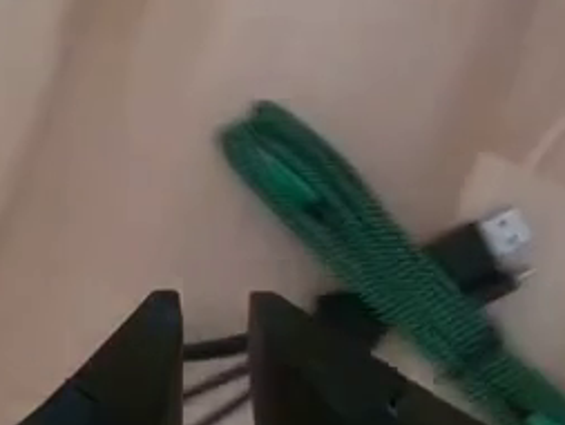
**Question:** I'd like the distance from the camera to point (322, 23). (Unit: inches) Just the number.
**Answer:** 9.3

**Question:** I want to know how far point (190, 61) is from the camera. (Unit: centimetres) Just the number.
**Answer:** 23.3

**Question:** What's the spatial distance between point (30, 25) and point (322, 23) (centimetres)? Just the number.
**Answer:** 9.5

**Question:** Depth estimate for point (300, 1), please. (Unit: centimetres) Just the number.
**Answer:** 23.6

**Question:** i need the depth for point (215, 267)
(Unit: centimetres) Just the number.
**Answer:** 23.6

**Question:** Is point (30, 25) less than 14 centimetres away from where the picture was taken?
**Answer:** No

